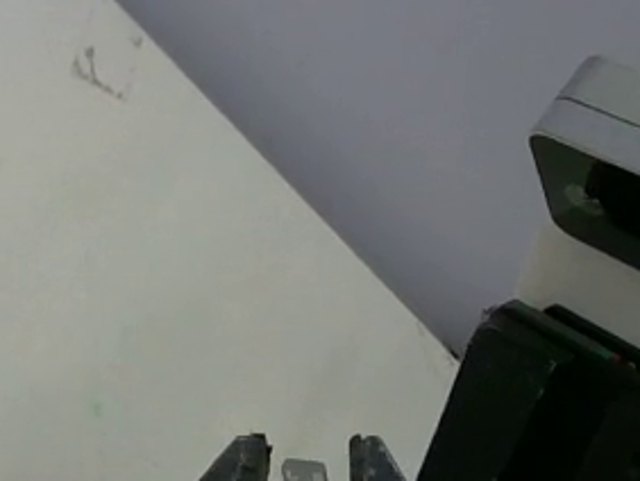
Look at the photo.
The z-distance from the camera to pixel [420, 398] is 686 millimeters.
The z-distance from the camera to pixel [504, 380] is 191 millimeters.
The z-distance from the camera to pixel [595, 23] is 652 millimeters.
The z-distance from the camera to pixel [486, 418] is 192 millimeters.
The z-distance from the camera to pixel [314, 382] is 610 millimeters.
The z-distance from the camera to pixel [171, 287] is 569 millimeters.
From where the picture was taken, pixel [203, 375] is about 543 millimeters away.
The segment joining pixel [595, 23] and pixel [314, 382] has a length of 334 millimeters.
